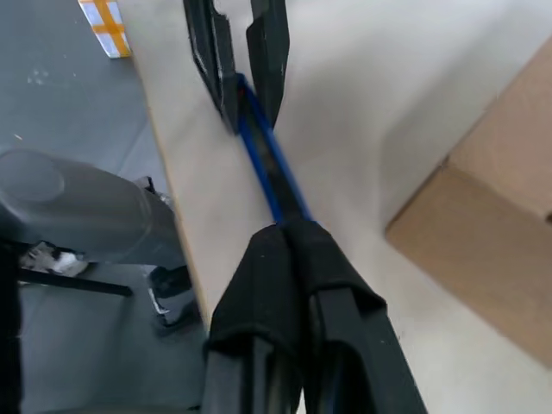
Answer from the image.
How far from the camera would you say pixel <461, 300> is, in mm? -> 133 millimeters
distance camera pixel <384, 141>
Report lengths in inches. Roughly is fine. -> 7 inches
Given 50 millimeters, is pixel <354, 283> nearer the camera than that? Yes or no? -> No
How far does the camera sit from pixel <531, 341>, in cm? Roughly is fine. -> 12 centimeters
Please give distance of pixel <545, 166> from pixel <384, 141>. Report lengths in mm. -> 87 millimeters
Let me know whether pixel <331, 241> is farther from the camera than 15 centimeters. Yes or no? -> No
